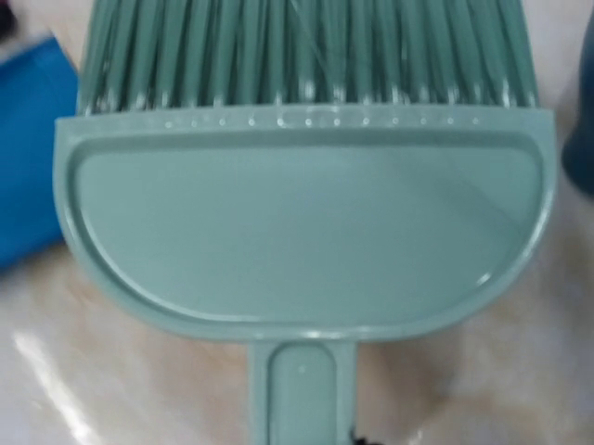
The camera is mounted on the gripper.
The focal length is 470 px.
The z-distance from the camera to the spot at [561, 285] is 18 centimetres.
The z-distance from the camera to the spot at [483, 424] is 16 centimetres.
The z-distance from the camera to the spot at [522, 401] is 16 centimetres.
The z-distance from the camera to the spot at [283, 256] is 10 centimetres.
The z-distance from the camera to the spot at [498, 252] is 10 centimetres.
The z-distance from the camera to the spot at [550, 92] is 22 centimetres.
